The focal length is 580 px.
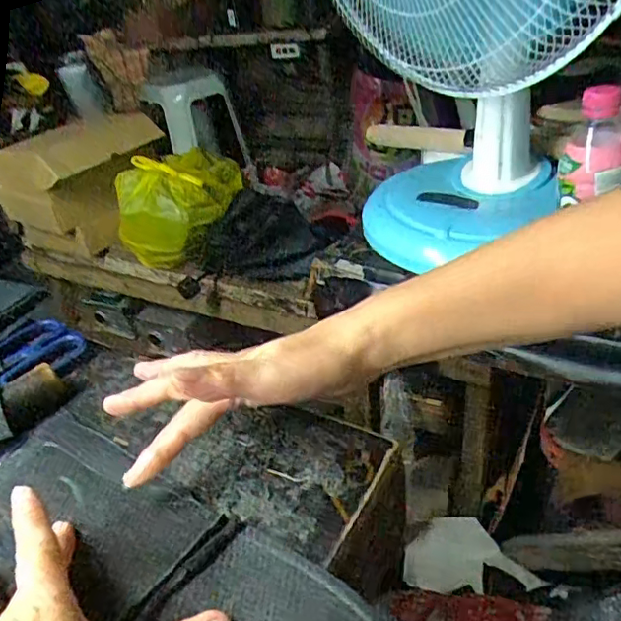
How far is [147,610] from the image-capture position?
0.274m

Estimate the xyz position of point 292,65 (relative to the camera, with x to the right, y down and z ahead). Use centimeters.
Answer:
(-7.4, -98.8, 233.3)

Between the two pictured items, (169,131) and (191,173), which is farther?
(169,131)

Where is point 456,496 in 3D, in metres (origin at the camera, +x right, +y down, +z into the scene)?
(0.279, 0.354, 1.102)

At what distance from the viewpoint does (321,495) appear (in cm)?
33.1

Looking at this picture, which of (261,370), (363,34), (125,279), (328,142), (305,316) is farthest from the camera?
(328,142)

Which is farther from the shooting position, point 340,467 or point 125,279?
point 125,279

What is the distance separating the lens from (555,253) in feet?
1.053

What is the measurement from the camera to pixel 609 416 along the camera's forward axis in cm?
81.5

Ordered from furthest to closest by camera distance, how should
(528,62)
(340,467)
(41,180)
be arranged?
(41,180) > (528,62) > (340,467)

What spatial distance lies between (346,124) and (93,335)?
1.384 meters

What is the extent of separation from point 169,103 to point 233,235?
1.412m

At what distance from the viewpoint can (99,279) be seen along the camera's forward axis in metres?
1.358

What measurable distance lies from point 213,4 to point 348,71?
616 millimetres

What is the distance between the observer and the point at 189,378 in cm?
28.5

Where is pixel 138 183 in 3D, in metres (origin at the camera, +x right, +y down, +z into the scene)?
(-0.322, -0.237, 1.083)

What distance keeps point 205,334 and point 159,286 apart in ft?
0.477

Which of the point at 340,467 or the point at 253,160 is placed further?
the point at 253,160

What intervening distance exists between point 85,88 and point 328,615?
2.186m

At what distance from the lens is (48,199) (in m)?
1.165

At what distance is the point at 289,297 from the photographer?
1.044 m

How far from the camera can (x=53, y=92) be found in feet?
7.704

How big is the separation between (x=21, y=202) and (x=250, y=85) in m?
1.580
